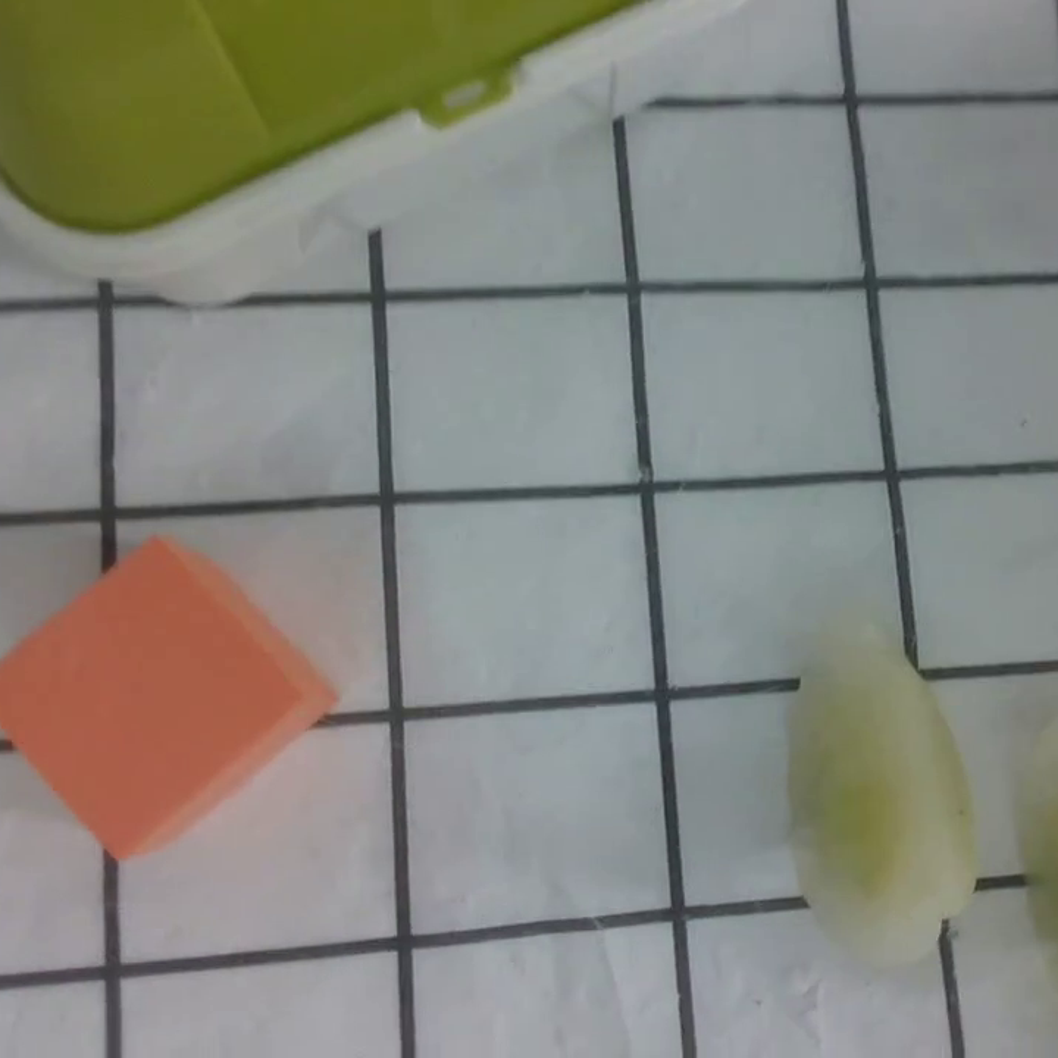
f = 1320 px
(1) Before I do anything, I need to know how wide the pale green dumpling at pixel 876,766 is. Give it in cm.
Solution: I'd put it at 3.3 cm.
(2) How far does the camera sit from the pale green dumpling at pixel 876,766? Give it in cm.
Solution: Around 24.4 cm.
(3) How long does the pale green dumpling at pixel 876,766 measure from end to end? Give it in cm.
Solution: It's about 6.2 cm long.
